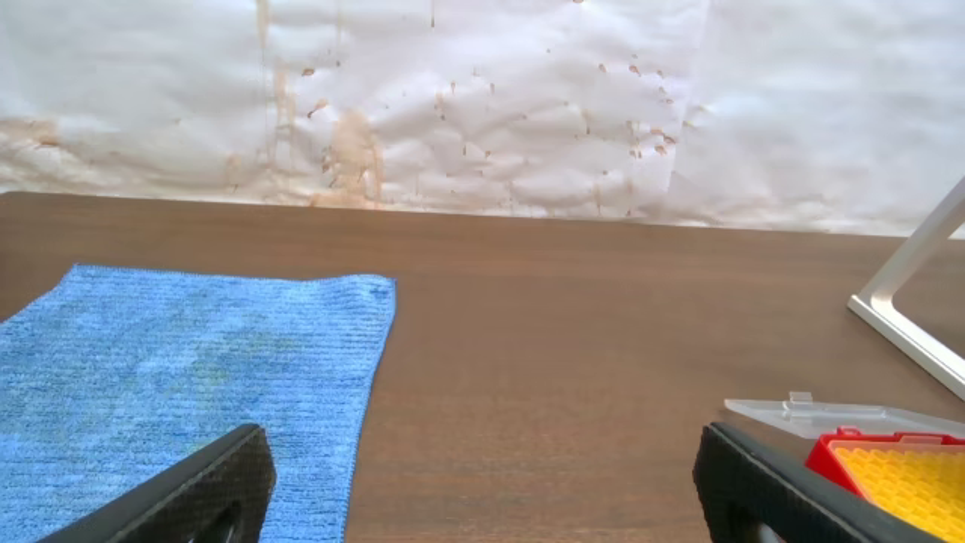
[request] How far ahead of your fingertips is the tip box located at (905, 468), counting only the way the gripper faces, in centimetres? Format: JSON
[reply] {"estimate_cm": 11.3}
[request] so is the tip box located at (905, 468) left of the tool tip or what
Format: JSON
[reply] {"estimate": false}
